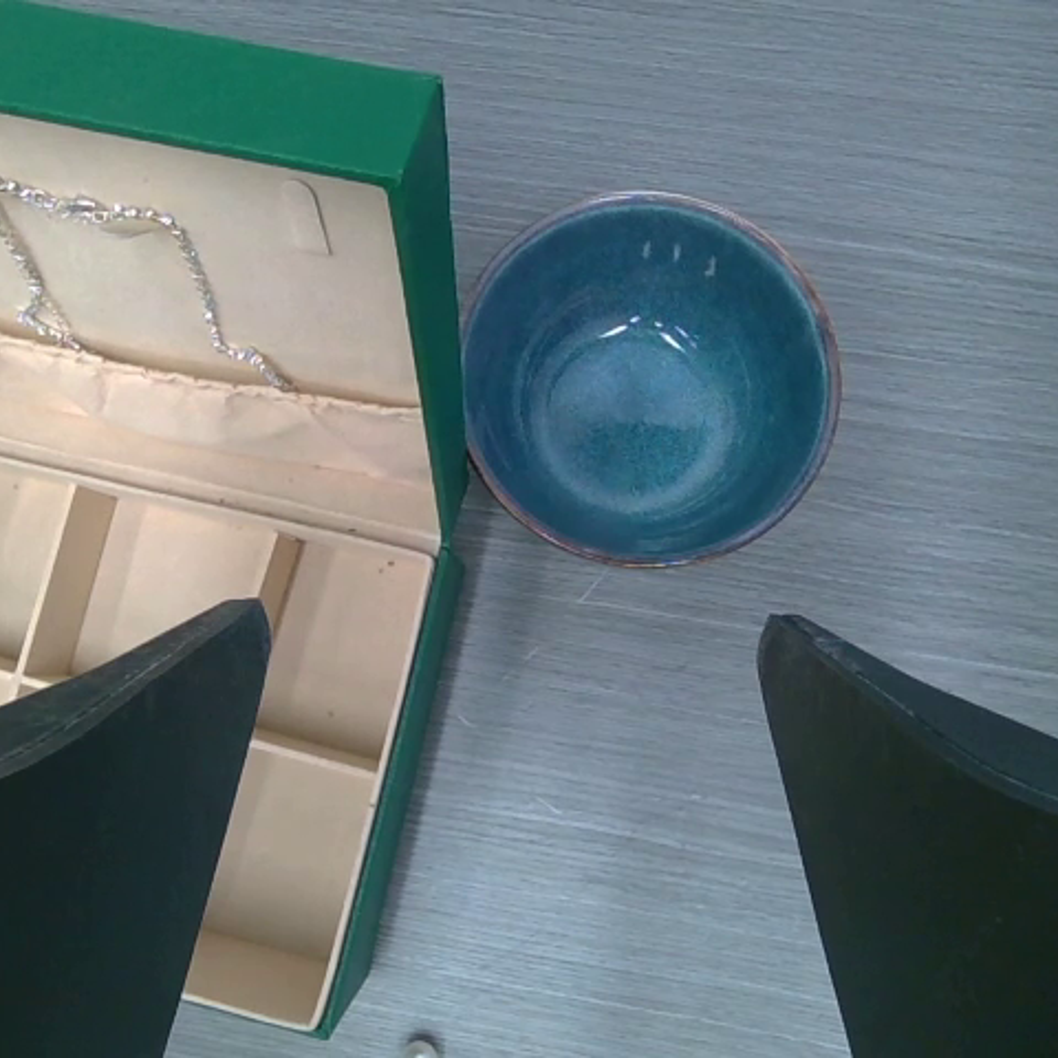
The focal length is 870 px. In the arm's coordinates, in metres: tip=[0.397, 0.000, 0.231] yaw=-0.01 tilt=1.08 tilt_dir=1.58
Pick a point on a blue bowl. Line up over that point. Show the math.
Blue bowl: pixel (649, 347)
Where the gripper would land: (531, 678)
Gap right in the picture ≈ 0.049 m
Gap up in the picture ≈ 0.137 m
Picture right, in the arm's axes = (cos(yaw), sin(yaw)) = (cos(-0.01), sin(-0.01)) = (1.000, -0.010)
Picture up, in the arm's axes = (-sin(yaw), cos(yaw)) = (0.010, 1.000)
Move = gap right * picture right + gap up * picture up = 0.049 * (1.000, -0.010) + 0.137 * (0.010, 1.000) = (0.050, 0.137) m
Target = tip + move = (0.397, 0.000) + (0.050, 0.137) = (0.447, 0.137) m
Distance to move = sqrt(0.050^2 + 0.137^2) = 0.146 m
Lined up already (within 0.02 m)? 0.146 >= 0.02, so no
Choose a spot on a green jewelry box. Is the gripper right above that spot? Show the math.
Green jewelry box: pixel (76, 479)
Where the gripper would land: (531, 678)
Gap right in the picture ≈ -0.169 m
Gap up in the picture ≈ 0.069 m
Picture right, in the arm's axes = (cos(yaw), sin(yaw)) = (cos(-0.01), sin(-0.01)) = (1.000, -0.010)
Picture up, in the arm's axes = (-sin(yaw), cos(yaw)) = (0.010, 1.000)
Move = gap right * picture right + gap up * picture up = -0.169 * (1.000, -0.010) + 0.069 * (0.010, 1.000) = (-0.168, 0.071) m
Target = tip + move = (0.397, 0.000) + (-0.168, 0.071) = (0.229, 0.071) m
Distance to move = sqrt((-0.168)^2 + 0.071^2) = 0.182 m
Lined up (within 0.02 m)? 0.182 >= 0.02, so no
